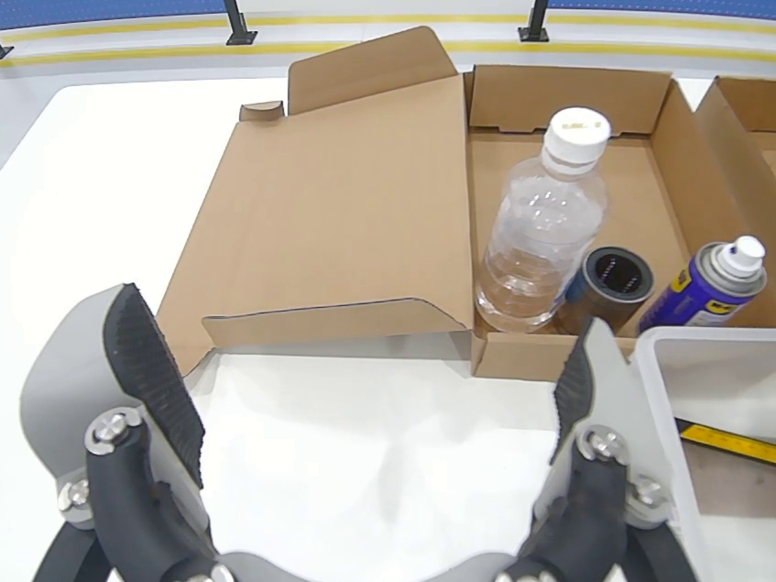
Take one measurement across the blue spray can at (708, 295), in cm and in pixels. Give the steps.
Physical size ≈ 4.6 cm
Endpoints: (683, 269), (731, 318)
Size in pixels = √((731 - 683)² + (318 - 269)²) = 69 px
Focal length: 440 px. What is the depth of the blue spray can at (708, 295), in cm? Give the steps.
Depth = focal length · physical size / size in pixels = 440 · 4.6 / 69 = 29.3 cm
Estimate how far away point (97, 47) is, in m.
2.226
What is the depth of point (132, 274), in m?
0.417
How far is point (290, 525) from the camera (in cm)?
29.8
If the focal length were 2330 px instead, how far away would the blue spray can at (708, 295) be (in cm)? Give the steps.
Depth = focal length · physical size / size in pixels = 2330 · 4.6 / 69 = 155.3 cm
